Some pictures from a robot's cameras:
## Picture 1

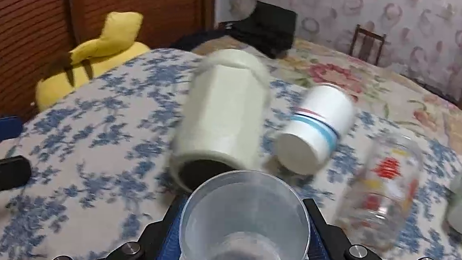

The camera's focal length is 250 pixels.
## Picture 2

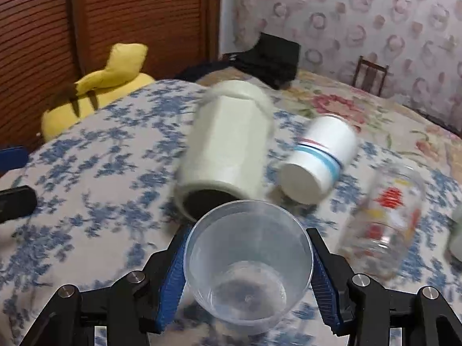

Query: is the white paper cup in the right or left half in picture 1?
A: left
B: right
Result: B
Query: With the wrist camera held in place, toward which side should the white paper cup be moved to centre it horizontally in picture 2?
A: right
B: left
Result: B
